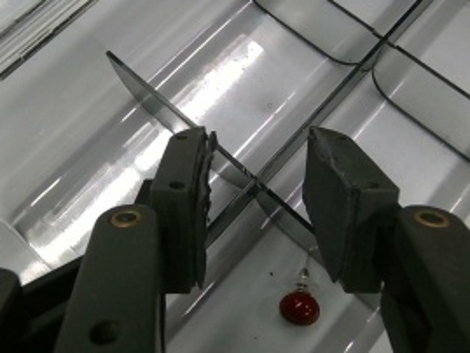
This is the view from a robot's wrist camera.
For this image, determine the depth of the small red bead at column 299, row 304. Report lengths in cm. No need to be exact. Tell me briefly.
The small red bead at column 299, row 304 is at a depth of 10 cm.
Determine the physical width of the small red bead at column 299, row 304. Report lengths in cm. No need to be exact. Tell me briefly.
The width of the small red bead at column 299, row 304 is 1 cm.
